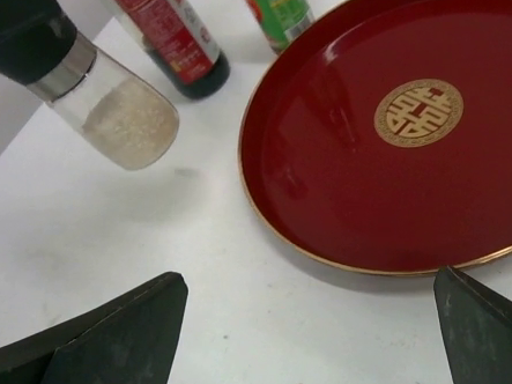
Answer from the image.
In order to align with the plate seen at (x=446, y=117), should the arm translate left or right? Answer in a sentence. To reach the plate seen at (x=446, y=117), the hand has to go right.
Test item: indicate whether the gold emblem seen at (x=423, y=109) is located left or right of the gripper. Answer in a sentence. To line up with the gold emblem seen at (x=423, y=109), the gripper must shift right.
How far is the gold emblem seen at (x=423, y=109) from me, looking through this camera, in metres? Answer in a sentence. The camera sees the gold emblem seen at (x=423, y=109) at a depth of 0.366 m.
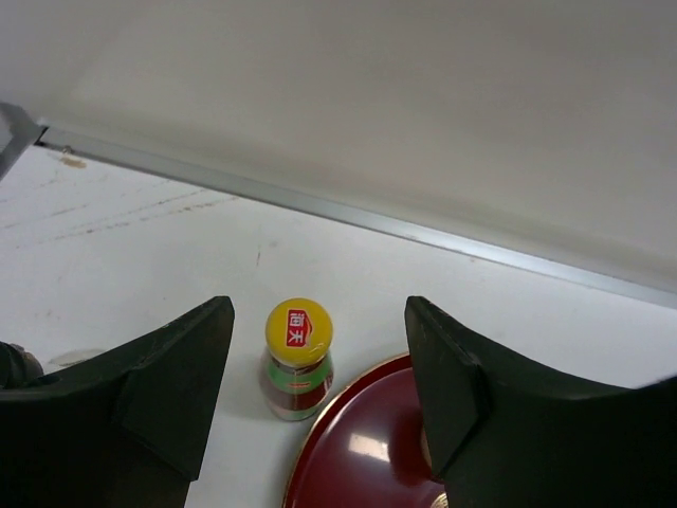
In order to align with the plate seen at (x=361, y=459), should the arm translate left or right? Answer in a sentence. To reach the plate seen at (x=361, y=459), the hand has to go right.
How far is the plate seen at (x=361, y=459) from me, looking through this camera, in metres? Answer in a sentence. The camera sees the plate seen at (x=361, y=459) at a depth of 0.346 m.
